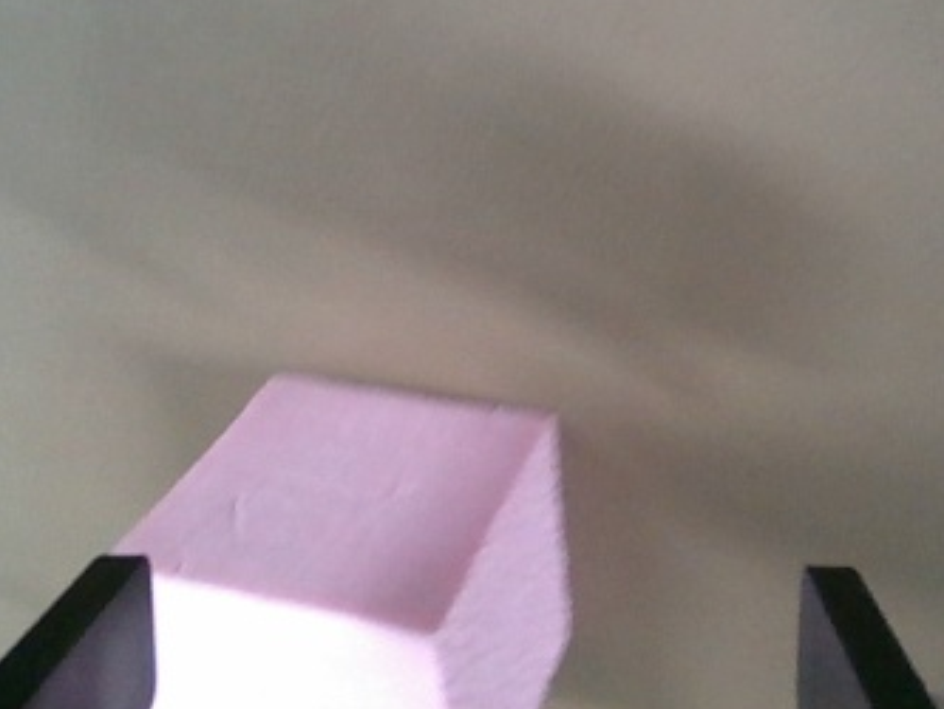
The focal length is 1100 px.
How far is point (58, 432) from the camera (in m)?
0.268
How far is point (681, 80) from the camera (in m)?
0.181
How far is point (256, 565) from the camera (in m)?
0.188
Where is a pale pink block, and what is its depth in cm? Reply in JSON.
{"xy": [358, 554], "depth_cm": 18.9}
